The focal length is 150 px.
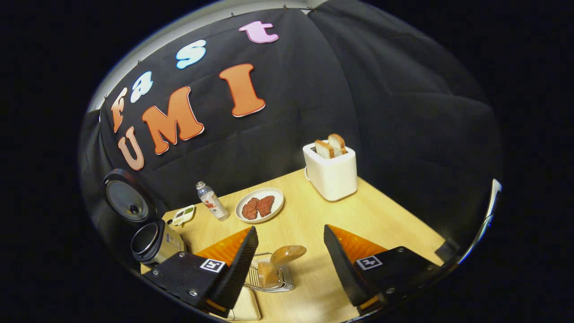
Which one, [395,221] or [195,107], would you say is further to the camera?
[195,107]

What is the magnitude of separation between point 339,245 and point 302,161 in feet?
2.280

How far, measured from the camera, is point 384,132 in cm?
58.6

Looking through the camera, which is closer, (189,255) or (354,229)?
(189,255)

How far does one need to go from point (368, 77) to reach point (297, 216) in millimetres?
763

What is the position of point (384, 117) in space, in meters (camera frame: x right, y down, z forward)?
(0.462, -0.259, 0.545)

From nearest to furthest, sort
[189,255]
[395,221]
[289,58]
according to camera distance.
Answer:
[189,255] < [395,221] < [289,58]

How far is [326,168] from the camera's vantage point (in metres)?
0.385

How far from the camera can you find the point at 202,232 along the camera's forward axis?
0.452m

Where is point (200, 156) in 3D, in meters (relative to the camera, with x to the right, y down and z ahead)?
(-0.460, -0.050, 0.650)

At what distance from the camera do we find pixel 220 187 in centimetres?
74.6

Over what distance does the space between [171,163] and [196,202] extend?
1.052 ft

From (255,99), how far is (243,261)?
0.689 m

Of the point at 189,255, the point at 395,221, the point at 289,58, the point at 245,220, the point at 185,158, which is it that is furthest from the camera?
the point at 185,158

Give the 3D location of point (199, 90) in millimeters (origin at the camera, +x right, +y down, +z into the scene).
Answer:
(-436, -409, 511)

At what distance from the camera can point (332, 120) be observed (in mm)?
717

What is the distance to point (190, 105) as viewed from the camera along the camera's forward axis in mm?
529

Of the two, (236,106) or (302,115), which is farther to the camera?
(302,115)

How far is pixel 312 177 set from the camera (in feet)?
1.725

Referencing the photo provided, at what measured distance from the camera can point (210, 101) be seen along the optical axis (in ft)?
1.818

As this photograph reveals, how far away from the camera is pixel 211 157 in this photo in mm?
666

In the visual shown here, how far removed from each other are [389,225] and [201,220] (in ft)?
2.413

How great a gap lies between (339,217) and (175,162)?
33.16 inches
